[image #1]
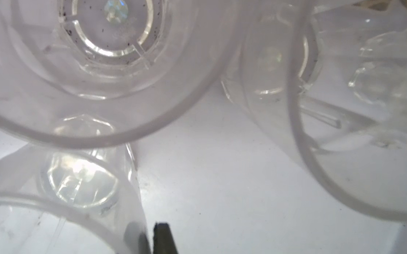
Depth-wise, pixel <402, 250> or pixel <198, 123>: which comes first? pixel <198, 123>
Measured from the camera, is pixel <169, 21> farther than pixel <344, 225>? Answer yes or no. no
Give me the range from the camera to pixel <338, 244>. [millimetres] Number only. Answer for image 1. 211
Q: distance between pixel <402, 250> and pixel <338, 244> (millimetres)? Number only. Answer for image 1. 42
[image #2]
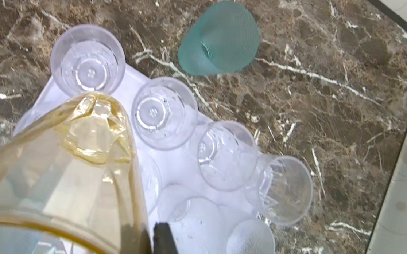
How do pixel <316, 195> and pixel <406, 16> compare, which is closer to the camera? pixel <316, 195>
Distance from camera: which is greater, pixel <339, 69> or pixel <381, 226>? pixel <381, 226>
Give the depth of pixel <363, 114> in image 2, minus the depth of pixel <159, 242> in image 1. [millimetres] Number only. 463
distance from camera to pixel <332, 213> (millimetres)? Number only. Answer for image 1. 202
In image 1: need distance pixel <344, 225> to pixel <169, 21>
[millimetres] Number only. 180
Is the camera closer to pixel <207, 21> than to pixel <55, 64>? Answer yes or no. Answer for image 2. no
